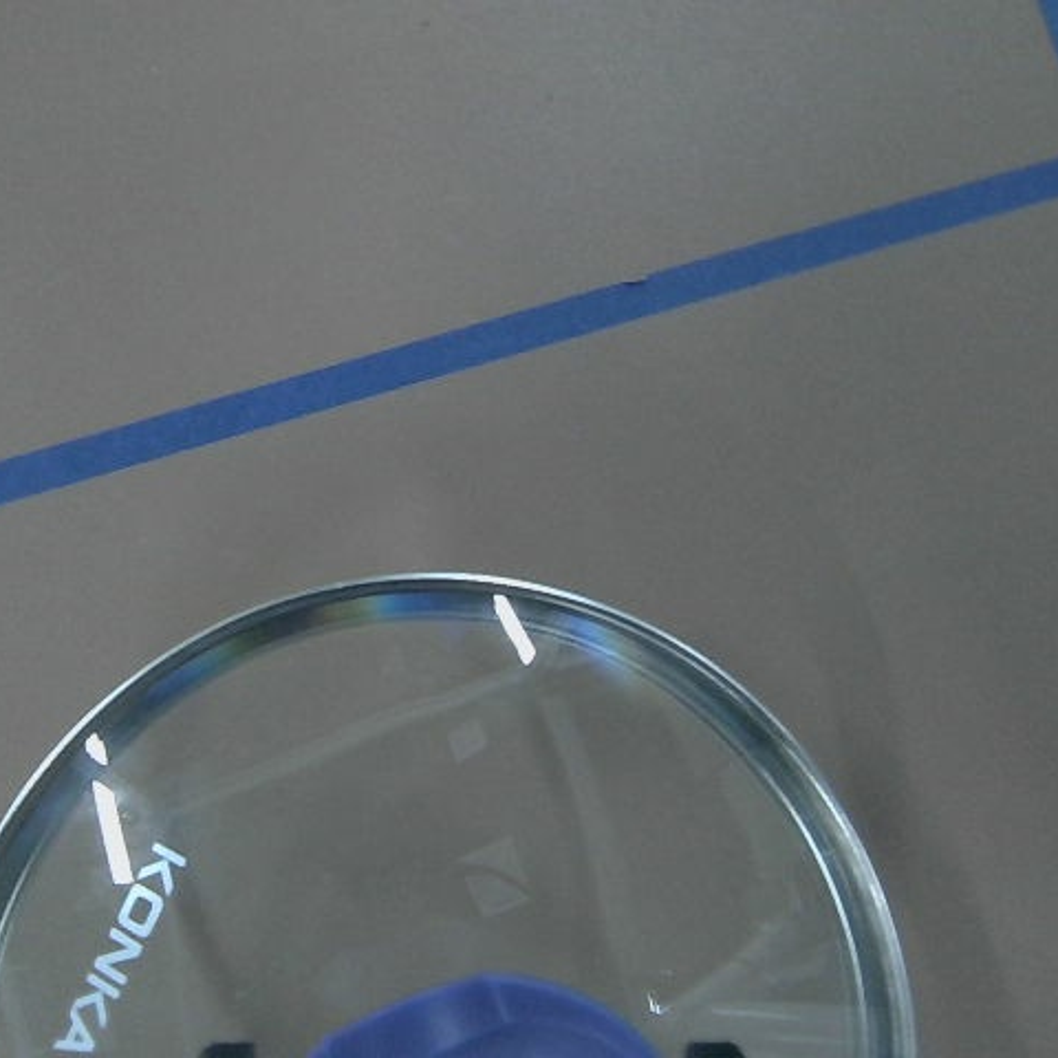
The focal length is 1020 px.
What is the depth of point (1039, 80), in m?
0.26
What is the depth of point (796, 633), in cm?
24.5
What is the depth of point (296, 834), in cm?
22.4
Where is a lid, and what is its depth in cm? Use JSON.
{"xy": [406, 816], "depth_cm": 22.6}
